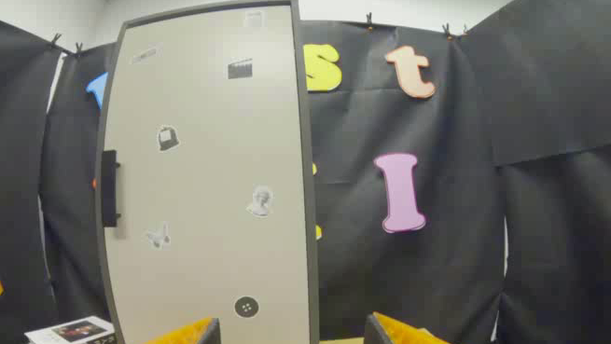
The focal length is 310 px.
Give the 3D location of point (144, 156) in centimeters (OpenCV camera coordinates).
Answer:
(-28.9, -3.9, 48.4)

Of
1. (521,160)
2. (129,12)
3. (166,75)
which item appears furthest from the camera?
(129,12)

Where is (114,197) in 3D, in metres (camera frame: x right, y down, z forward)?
(-0.342, 0.042, 0.457)

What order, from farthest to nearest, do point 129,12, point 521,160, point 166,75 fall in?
1. point 129,12
2. point 521,160
3. point 166,75

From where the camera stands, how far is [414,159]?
43.16 inches

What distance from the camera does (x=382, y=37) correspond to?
122.0 cm

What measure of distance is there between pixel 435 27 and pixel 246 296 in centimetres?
148.8

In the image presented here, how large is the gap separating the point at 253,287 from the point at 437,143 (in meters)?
0.948

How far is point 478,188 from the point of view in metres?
1.060

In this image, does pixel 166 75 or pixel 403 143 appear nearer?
pixel 166 75

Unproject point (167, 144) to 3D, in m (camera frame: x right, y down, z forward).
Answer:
(-0.242, -0.060, 0.488)

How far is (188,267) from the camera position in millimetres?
453

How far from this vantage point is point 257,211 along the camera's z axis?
0.475 meters

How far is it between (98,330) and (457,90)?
1.622 meters

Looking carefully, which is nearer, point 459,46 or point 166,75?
point 166,75

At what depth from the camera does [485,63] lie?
103.3cm

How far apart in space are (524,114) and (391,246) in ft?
2.555

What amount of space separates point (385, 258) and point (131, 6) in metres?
2.046

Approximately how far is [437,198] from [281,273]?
829 mm

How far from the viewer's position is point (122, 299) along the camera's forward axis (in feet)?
1.426

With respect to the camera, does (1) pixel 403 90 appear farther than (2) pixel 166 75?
Yes

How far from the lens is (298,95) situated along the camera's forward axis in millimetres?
513

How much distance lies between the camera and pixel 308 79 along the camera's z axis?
1171 mm
